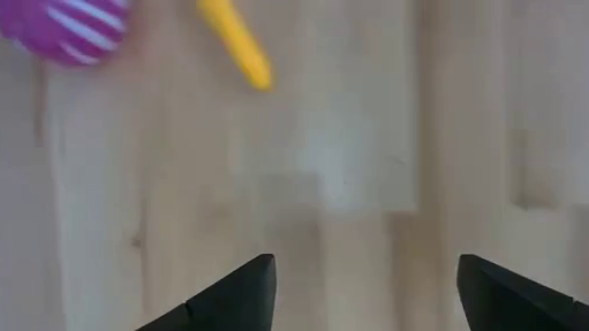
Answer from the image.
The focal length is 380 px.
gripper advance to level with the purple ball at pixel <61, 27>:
0.069 metres.
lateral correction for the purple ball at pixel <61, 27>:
Left.
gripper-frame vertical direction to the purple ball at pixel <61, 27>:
Up.
